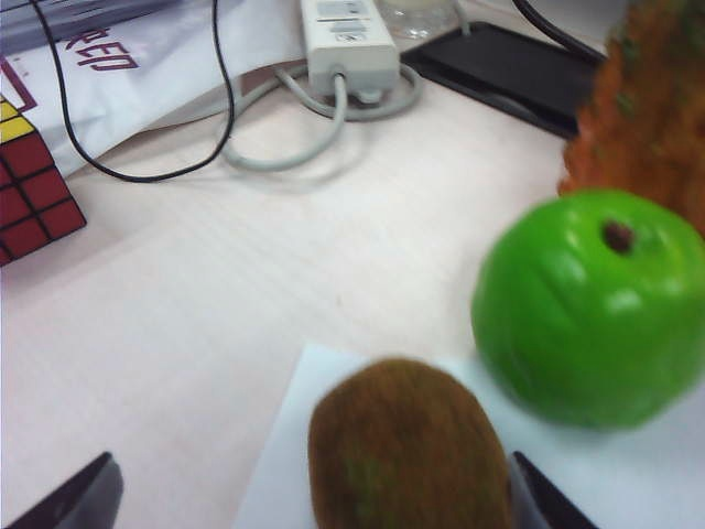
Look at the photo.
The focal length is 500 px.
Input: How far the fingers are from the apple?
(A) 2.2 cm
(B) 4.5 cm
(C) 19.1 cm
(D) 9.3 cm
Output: D
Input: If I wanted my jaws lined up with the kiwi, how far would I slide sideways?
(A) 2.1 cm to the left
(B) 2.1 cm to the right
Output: B
